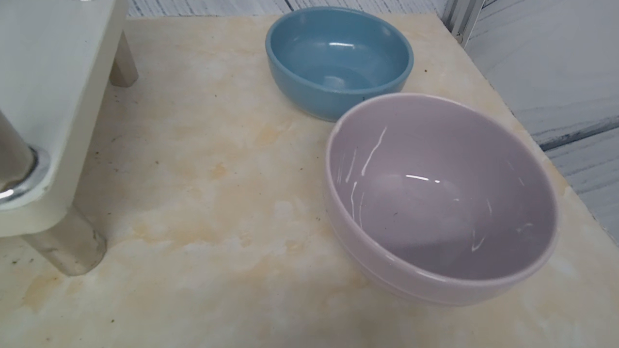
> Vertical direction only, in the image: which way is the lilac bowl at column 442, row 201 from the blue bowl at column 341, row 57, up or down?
down
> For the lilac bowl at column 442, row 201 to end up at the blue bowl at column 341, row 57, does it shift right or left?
left
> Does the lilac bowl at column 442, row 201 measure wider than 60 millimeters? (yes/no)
yes
